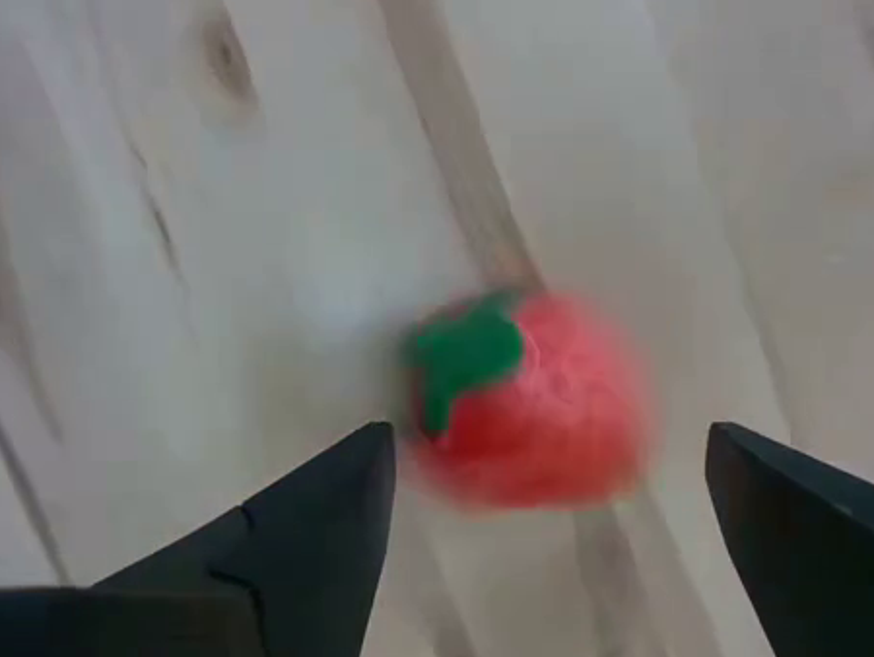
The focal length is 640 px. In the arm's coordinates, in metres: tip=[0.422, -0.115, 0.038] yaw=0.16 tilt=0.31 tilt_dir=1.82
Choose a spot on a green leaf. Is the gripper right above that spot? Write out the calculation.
Green leaf: pixel (469, 350)
Spot straight below the gripper: (564, 436)
Error right in the picture ≈ -0.019 m
Error up in the picture ≈ 0.016 m
Picture right, in the arm's axes = (cos(yaw), sin(yaw)) = (cos(0.16), sin(0.16)) = (0.987, 0.159)
Picture up, in the arm's axes = (-sin(yaw), cos(yaw)) = (-0.159, 0.987)
Move = error right · picture right + error up · picture up = -0.019 · (0.987, 0.159) + 0.016 · (-0.159, 0.987) = (-0.021, 0.013) m
Target = tip + move = (0.422, -0.115) + (-0.021, 0.013) = (0.401, -0.102) m
Length of the move = √((-0.021)² + 0.013²) = 0.025 m
Lined up (within 0.02 m)? 0.025 ≥ 0.02, so no
